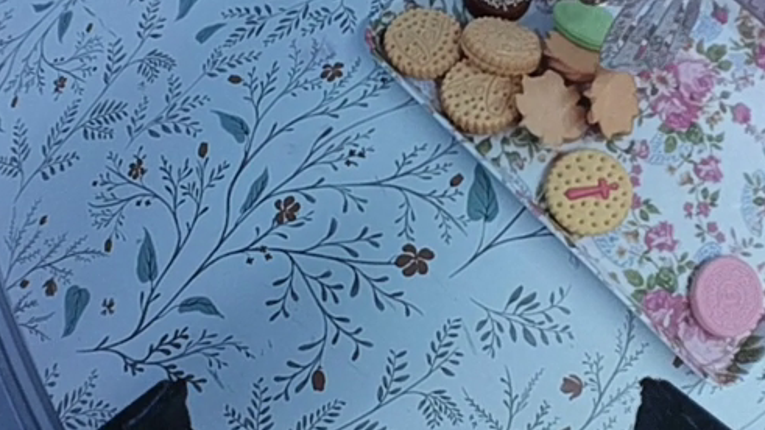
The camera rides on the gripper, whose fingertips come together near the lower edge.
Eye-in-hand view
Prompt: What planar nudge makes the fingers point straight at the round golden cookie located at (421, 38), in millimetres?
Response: Needs 5 mm to the right and 13 mm up to point at the round golden cookie located at (421, 38).

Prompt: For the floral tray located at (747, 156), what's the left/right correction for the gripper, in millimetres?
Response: My estimate is 201 mm to the right.

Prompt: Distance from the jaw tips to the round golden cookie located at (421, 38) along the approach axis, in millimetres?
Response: Approx. 245 mm.

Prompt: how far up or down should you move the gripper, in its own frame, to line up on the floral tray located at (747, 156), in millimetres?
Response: The gripper's vertical error to the floral tray located at (747, 156), expressed in its own frame, is 36 mm down.

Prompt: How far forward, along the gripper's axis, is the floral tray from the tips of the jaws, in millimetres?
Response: About 187 mm along the axis.

